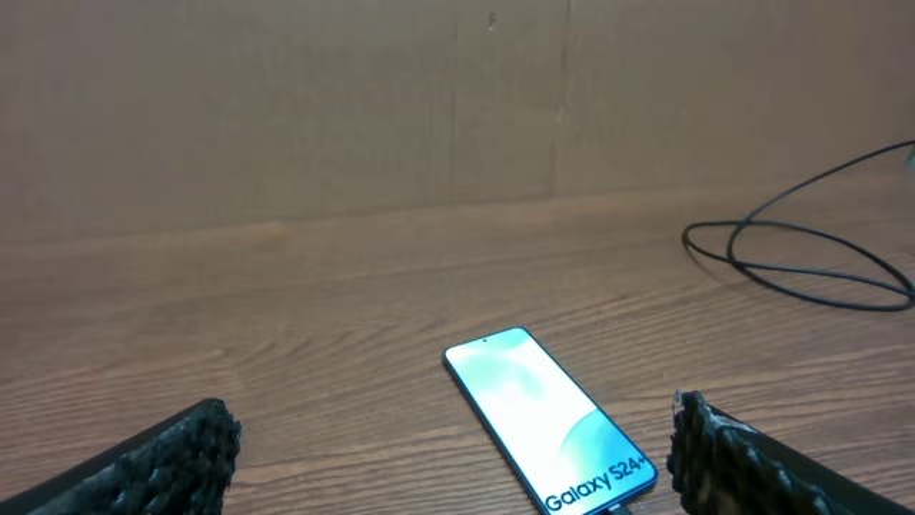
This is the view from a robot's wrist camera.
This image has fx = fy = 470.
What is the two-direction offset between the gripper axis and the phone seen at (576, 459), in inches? Move the gripper 2.8 inches right and 6.3 inches down.
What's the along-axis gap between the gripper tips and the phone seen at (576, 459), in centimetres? I'd say 12.6 centimetres.
